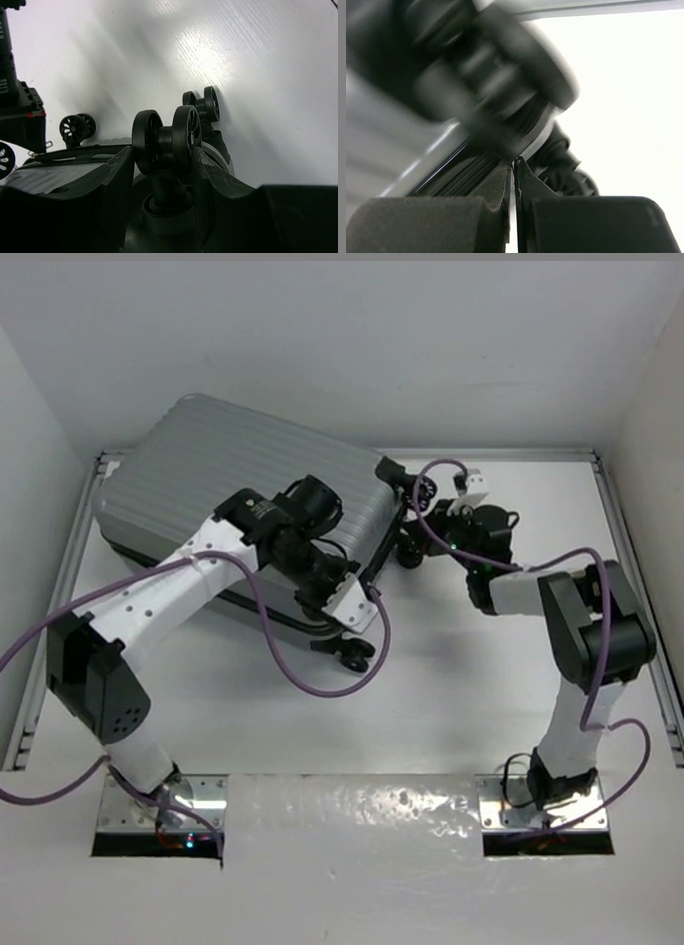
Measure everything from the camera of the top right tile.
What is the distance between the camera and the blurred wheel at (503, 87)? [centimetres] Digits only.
12.2
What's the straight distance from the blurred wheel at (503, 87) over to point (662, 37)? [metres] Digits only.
0.270
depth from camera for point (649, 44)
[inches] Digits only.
11.0
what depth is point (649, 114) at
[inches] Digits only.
9.4
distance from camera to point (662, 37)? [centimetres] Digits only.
27.8
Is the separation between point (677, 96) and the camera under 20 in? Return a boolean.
true
